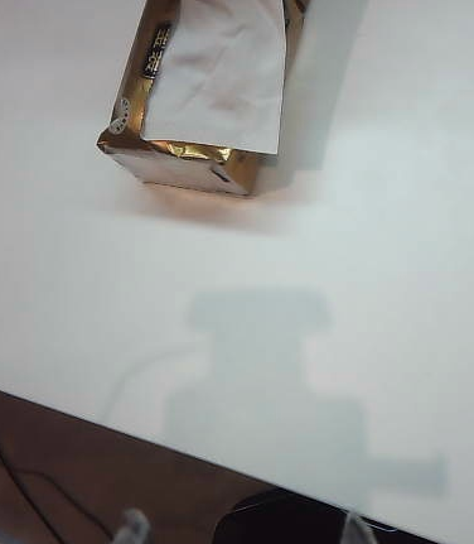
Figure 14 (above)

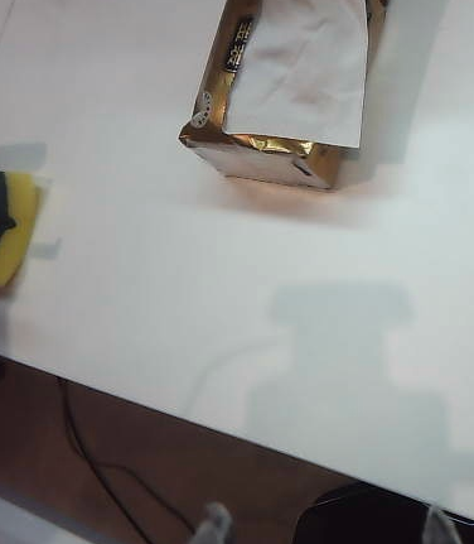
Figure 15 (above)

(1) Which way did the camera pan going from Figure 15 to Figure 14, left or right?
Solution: right
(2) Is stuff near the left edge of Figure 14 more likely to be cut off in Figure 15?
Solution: no
